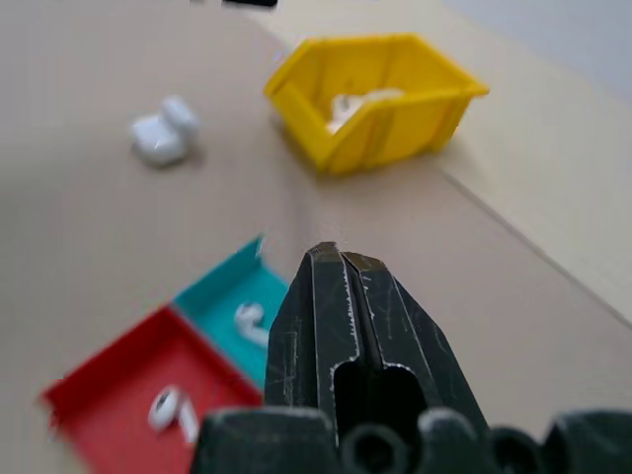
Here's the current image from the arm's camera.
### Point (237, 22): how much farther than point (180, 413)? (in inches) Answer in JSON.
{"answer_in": 13.8}

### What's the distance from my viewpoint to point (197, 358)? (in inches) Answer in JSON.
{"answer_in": 8.8}

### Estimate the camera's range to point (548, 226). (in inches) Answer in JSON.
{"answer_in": 14.1}

